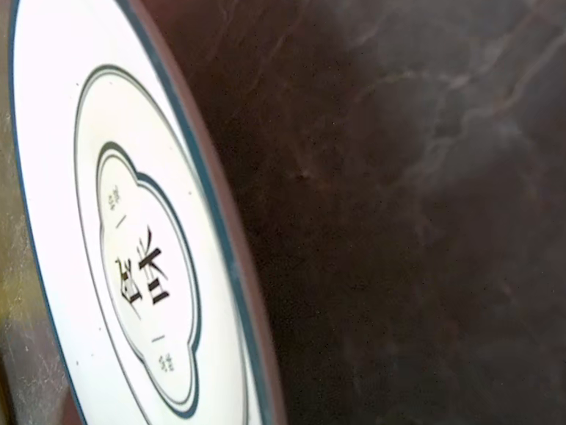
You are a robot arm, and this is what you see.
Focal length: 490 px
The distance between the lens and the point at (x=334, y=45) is 0.098 metres.
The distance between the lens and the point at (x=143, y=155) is 0.141 metres.
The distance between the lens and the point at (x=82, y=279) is 0.197 metres.
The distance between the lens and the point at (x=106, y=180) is 0.166 metres.
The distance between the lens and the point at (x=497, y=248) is 0.081 metres.
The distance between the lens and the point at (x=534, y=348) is 0.079 metres.
